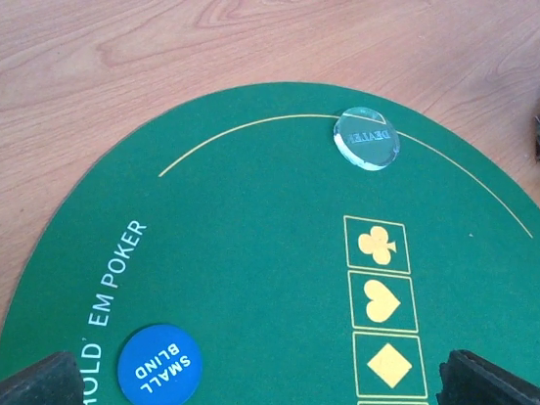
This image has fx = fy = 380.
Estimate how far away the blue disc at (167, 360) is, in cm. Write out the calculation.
Real size ≈ 4.7 cm
Edge pixels: (128, 399), (190, 338)
Size in pixels = √((190 − 128)² + (399 − 338)²) = 87 px
Depth = focal length × real size ÷ size in pixels = 380 × 4.7 ÷ 87 = 20.5 cm
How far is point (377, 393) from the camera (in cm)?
25.6
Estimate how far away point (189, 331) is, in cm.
23.8
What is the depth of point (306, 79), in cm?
35.0
